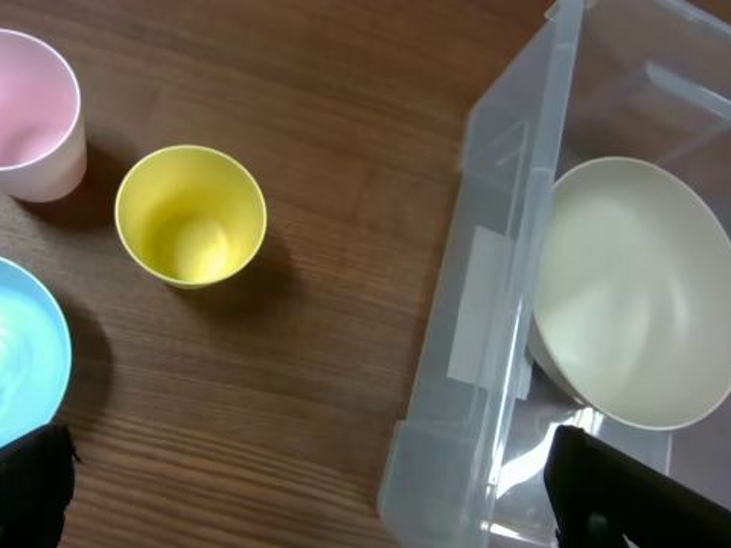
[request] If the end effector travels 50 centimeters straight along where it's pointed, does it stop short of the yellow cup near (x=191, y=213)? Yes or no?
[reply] no
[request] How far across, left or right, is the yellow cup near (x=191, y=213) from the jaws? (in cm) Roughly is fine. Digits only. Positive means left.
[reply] 8
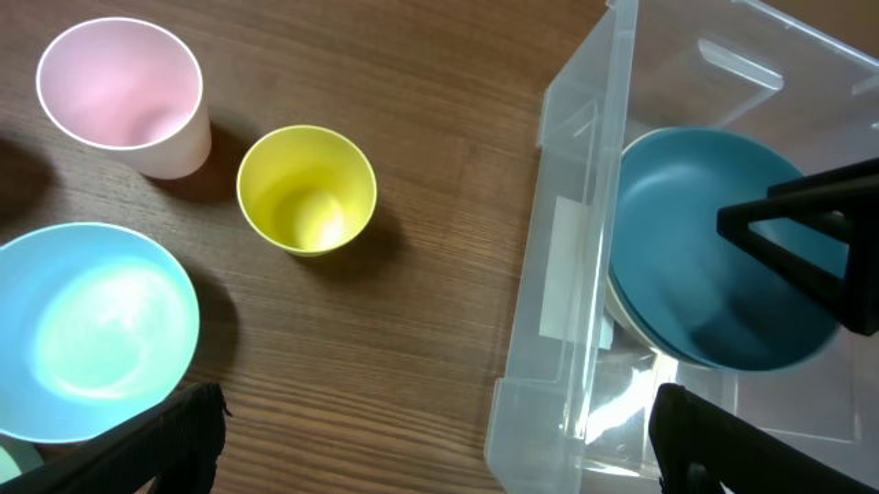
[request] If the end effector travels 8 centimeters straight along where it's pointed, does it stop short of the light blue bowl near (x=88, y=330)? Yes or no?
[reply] yes
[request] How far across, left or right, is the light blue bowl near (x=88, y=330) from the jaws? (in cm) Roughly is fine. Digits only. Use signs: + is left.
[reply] 22
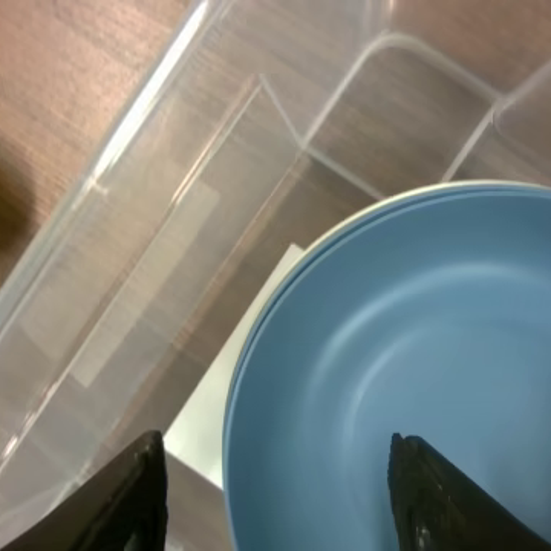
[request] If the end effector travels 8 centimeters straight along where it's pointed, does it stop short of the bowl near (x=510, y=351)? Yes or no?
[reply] yes
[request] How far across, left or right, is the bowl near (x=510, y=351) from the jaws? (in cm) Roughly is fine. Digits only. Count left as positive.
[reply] -10
